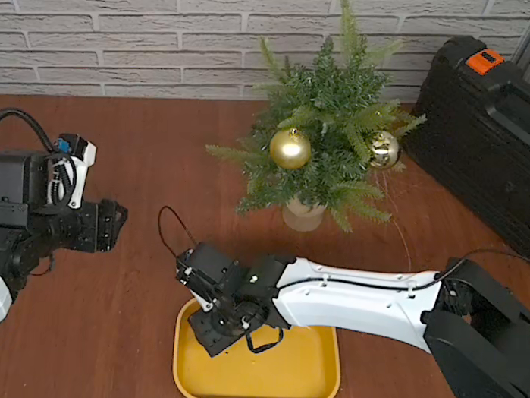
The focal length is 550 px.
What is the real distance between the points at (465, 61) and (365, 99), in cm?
24.4
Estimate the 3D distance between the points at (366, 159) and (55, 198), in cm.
41.9
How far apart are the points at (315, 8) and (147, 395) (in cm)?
76.6
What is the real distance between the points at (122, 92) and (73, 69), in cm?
11.9
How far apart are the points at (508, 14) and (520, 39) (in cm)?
7.4
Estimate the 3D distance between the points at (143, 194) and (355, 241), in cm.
41.0
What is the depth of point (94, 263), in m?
0.979
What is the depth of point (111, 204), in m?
0.706
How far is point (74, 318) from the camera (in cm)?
92.1
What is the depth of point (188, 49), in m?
1.168
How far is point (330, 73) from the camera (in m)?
0.789
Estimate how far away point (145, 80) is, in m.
1.228
